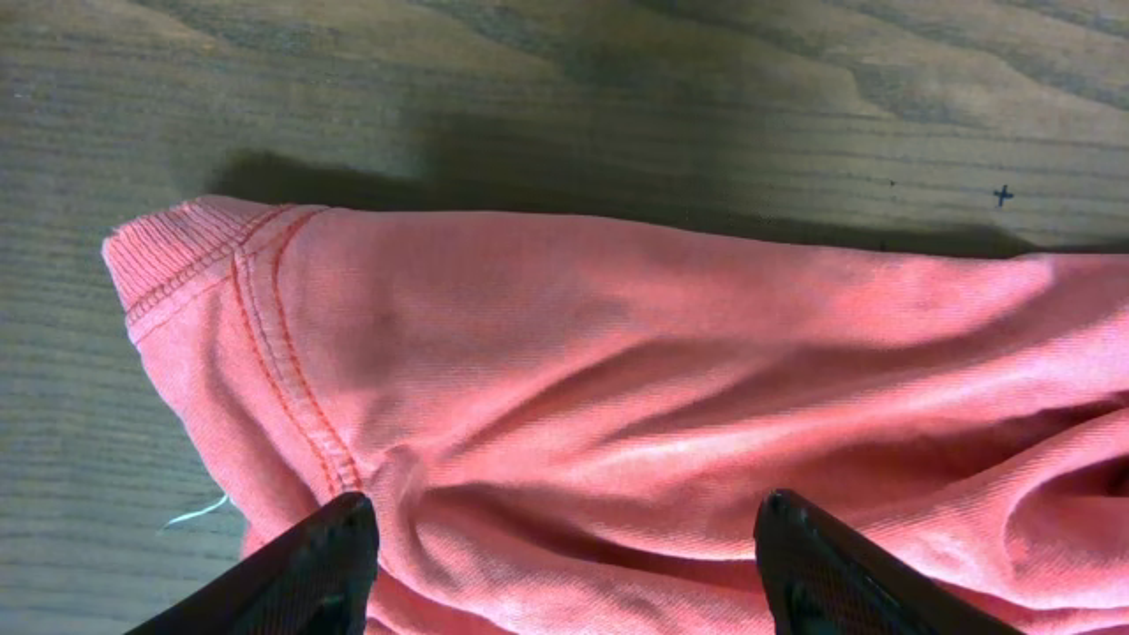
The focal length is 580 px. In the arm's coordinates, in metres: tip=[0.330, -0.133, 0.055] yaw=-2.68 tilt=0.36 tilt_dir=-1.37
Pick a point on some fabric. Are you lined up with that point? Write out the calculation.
Fabric: pixel (567, 378)
Spot straight below the gripper: (544, 430)
Error right in the image ≈ 0.005 m
Error up in the image ≈ 0.013 m
Image right, in the arm's axes = (cos(yaw), sin(yaw)) = (cos(-2.68), sin(-2.68)) = (-0.895, -0.445)
Image up, in the arm's axes = (-sin(yaw), cos(yaw)) = (0.445, -0.895)
Move = error right * image right + error up * image up = 0.005 * (-0.895, -0.445) + 0.013 * (0.445, -0.895) = (0.001, -0.014) m
Target = tip + move = (0.330, -0.133) + (0.001, -0.014) = (0.331, -0.147) m
Distance to move = sqrt(0.001^2 + (-0.014)^2) = 0.014 m
Lined up (within 0.02 m)? 0.014 < 0.02, so yes
